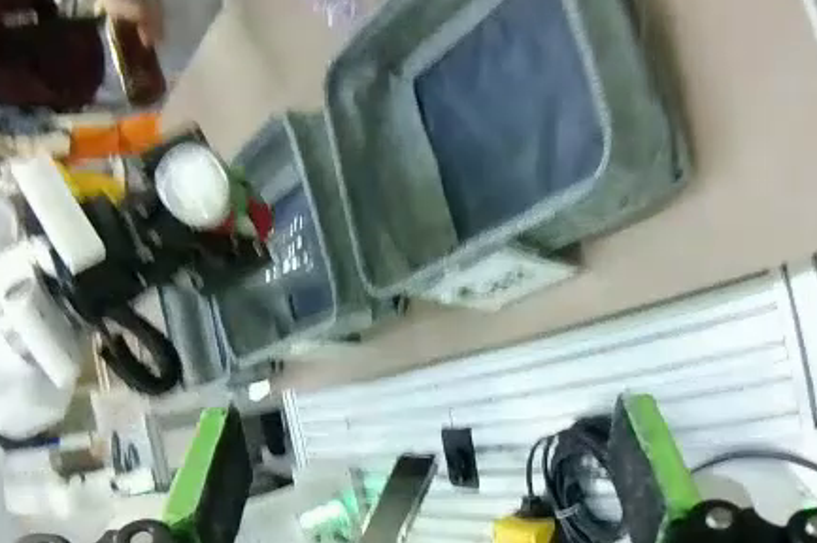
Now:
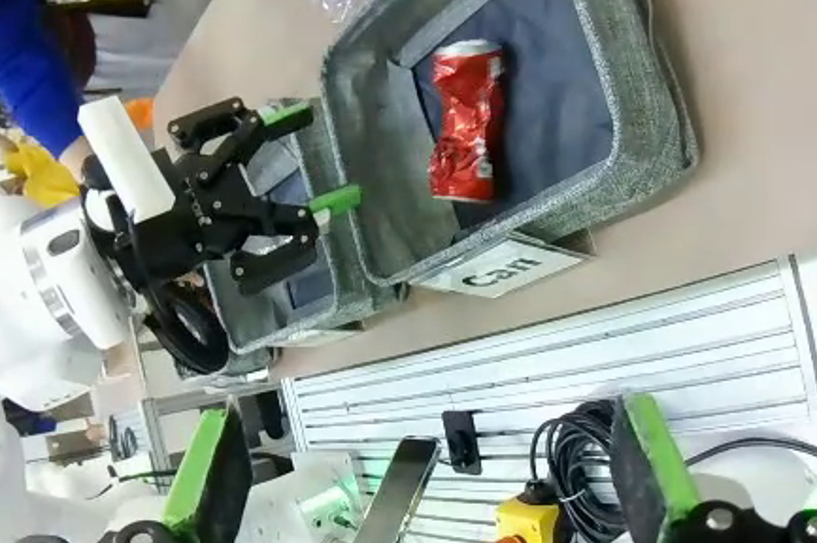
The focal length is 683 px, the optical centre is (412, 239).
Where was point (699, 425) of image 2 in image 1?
[693, 438]
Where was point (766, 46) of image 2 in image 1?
[757, 58]
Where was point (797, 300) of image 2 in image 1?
[789, 312]
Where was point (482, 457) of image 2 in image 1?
[479, 472]
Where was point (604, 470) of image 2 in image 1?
[601, 484]
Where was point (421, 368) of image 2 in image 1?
[419, 383]
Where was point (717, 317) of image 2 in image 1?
[712, 330]
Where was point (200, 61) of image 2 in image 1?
[208, 74]
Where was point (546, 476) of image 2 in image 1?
[542, 491]
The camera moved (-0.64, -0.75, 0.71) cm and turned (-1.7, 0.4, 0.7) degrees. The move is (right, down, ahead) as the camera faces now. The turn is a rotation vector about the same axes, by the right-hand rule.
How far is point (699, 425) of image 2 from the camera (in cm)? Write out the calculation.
Same point in image 1: (693, 438)
Lens distortion: too large to triangulate
Depth by eye: about 56.9 cm
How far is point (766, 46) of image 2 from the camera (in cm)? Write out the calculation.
Same point in image 1: (757, 58)
Lens distortion: too large to triangulate
Depth by eye: about 35.2 cm
